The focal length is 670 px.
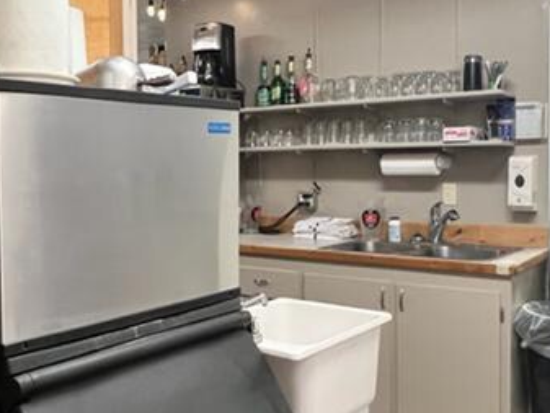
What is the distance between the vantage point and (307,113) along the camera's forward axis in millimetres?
4180

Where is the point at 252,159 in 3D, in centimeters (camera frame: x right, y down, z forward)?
(-16, -33, 455)

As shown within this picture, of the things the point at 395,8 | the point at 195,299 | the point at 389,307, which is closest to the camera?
the point at 195,299

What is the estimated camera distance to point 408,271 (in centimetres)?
322

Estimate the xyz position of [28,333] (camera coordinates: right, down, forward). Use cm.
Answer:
(-46, 24, 122)

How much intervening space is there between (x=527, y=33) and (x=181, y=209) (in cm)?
262

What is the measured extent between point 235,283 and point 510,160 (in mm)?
2280

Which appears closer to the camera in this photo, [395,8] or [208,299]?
[208,299]

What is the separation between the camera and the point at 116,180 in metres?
1.37

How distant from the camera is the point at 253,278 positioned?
3.69 meters

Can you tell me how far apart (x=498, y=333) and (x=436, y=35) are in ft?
5.52

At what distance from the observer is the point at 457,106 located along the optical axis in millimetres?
3720

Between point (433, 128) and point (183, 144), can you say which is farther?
point (433, 128)

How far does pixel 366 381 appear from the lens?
2.25m

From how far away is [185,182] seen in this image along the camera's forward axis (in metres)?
1.55

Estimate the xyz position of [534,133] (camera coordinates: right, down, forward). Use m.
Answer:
(1.30, -0.37, 3.45)

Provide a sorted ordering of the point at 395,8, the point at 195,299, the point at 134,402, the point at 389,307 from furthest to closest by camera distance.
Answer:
the point at 395,8, the point at 389,307, the point at 195,299, the point at 134,402

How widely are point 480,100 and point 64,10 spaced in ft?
8.71

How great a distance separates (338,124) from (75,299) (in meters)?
2.92

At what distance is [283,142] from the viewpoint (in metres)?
4.18

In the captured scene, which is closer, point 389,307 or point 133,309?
point 133,309

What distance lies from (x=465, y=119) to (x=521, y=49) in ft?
1.47

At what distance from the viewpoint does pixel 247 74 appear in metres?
4.46
